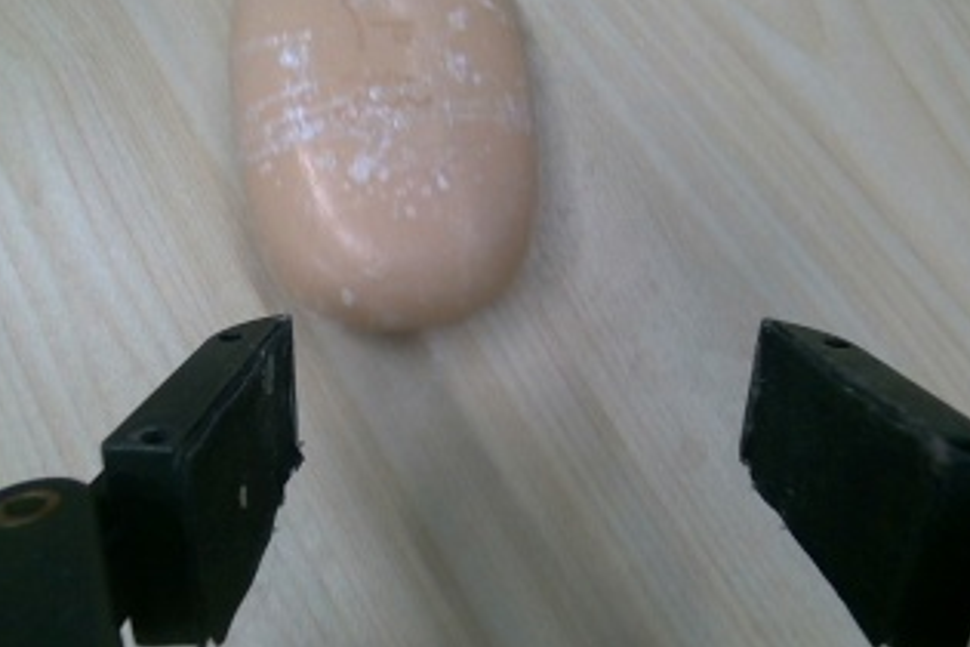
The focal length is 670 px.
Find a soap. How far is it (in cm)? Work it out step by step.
Pixel: (377, 53)
Opposite edges: (238, 135), (534, 135)
Apparent size = 534 - 238 = 296 px
Physical size ~ 5.4 cm
Distance = focal length * physical size / apparent size = 670 * 5.4 / 296 = 12.2 cm
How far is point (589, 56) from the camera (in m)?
0.151
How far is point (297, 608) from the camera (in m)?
0.131
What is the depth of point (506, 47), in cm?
12.5
